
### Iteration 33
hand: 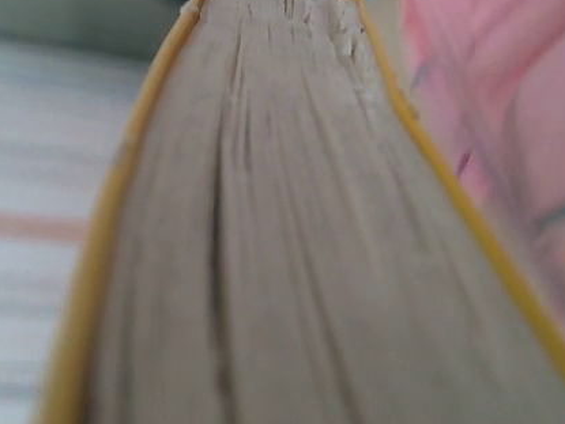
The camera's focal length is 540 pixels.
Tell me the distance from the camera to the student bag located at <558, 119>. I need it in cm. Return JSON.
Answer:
{"answer_cm": 27.0}
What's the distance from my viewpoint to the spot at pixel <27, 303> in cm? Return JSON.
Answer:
{"answer_cm": 69.3}
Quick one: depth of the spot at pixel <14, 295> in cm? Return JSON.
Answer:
{"answer_cm": 68.9}

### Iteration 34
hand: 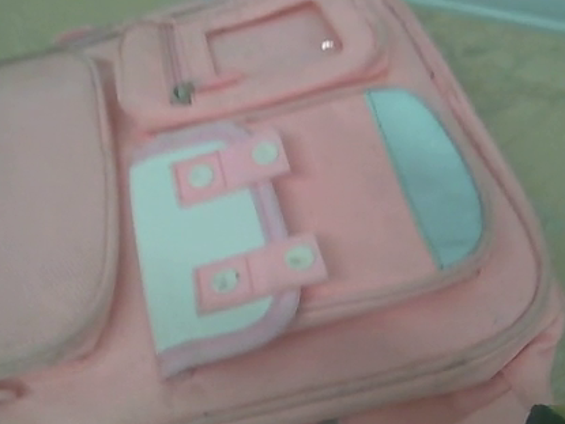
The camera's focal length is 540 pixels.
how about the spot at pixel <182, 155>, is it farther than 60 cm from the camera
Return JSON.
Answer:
{"answer": false}
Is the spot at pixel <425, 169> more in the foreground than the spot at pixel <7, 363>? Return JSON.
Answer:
{"answer": false}
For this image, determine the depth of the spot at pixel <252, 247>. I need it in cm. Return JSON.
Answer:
{"answer_cm": 23.3}
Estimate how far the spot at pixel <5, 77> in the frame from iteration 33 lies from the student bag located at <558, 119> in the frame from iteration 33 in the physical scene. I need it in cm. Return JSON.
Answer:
{"answer_cm": 73.4}
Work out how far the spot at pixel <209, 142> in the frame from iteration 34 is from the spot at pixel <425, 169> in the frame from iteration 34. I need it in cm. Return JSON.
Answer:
{"answer_cm": 10.6}

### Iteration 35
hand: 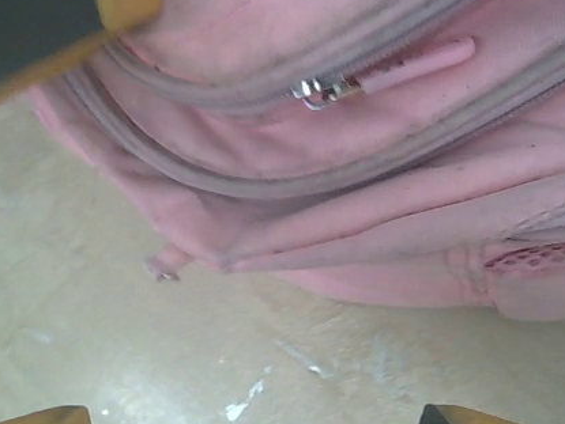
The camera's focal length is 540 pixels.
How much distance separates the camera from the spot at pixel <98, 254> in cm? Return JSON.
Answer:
{"answer_cm": 23.1}
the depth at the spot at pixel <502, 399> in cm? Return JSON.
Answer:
{"answer_cm": 17.3}
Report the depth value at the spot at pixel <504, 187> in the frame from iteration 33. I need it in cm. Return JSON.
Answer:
{"answer_cm": 29.7}
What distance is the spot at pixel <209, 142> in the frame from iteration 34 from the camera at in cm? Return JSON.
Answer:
{"answer_cm": 27.0}

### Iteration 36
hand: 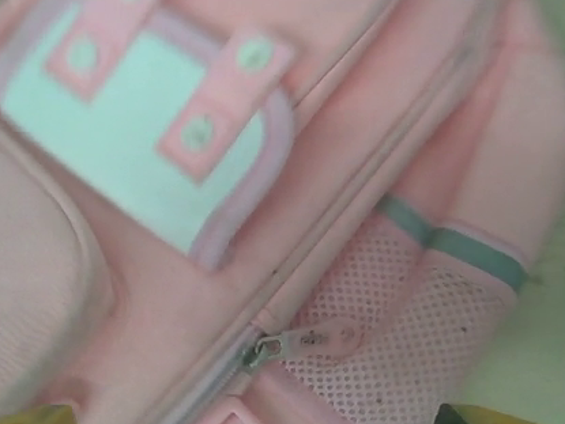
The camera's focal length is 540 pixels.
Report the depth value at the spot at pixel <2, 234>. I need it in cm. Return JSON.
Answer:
{"answer_cm": 17.2}
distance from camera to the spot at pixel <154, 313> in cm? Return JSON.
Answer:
{"answer_cm": 17.5}
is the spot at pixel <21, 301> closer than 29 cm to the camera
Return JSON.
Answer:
{"answer": true}
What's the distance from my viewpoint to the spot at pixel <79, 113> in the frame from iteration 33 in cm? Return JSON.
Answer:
{"answer_cm": 78.3}
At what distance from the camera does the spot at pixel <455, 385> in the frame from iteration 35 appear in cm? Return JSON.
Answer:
{"answer_cm": 17.8}
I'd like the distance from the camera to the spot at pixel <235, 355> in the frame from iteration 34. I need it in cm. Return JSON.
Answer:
{"answer_cm": 21.3}
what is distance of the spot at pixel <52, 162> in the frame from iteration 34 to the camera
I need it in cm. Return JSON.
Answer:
{"answer_cm": 27.6}
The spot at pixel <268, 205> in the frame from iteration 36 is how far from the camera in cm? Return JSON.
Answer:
{"answer_cm": 18.2}
